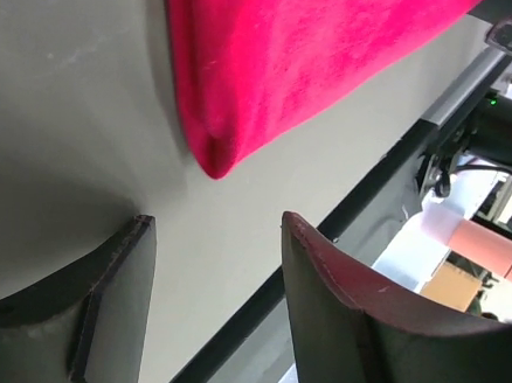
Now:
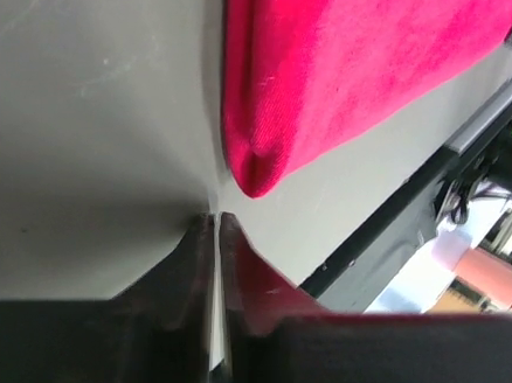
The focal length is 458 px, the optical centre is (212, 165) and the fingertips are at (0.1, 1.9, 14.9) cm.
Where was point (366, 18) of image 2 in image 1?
out of view
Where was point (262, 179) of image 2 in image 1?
[221, 160]
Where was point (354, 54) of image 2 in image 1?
[299, 34]
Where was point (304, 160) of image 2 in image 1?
[263, 140]
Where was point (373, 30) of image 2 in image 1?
[316, 11]
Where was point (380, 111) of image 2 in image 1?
[336, 88]
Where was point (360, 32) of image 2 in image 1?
[302, 12]
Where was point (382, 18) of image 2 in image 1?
out of view
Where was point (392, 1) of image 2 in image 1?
out of view
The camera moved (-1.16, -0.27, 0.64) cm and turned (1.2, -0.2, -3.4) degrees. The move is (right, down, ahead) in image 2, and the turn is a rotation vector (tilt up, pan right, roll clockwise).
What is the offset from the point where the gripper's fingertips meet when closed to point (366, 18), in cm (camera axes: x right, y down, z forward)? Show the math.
Match in image 1: out of view, so can't triangulate
Depth ≈ 13.0 cm
Right of the camera = (x − centre x) × depth / focal length = (366 − 212) × 13.0 / 458 = 4.4 cm
Down from the camera = (y − centre y) × depth / focal length = (18 − 165) × 13.0 / 458 = -4.2 cm
From the fingertips = (right, down, depth) − fingertips = (4.4, -4.2, 13.0) − (0.1, 1.9, 14.9) = (4.3, -6.1, -1.9) cm
Between the fingers? no
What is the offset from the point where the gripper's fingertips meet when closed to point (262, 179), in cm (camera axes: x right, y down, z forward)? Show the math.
Match in image 1: (221, 160)
Lens distortion: small
Without the rotation = (221, 160) rotated by (-1.2, 0.2, 3.4) degrees = (223, 170)
Parallax in x = 223 − 262 = -39 px
Pixels from centre = 223 − 212 = 11 px
Depth = (focal length × move right − pixels from centre × move ahead) / parallax = (458 × (-1.16) − 11 × 0.64) / (-39) = (-531.28 − 7.04) / (-39) = -538.32 / (-39) = 13.8 cm
Right of the camera = (x − centre x) × depth / focal length = (262 − 212) × 13.8 / 458 = 1.5 cm
Down from the camera = (y − centre y) × depth / focal length = (179 − 165) × 13.8 / 458 = 0.4 cm
From the fingertips = (right, down, depth) − fingertips = (1.5, 0.4, 13.8) − (0.1, 1.9, 14.9) = (1.4, -1.5, -1.1) cm
Between the fingers? maybe
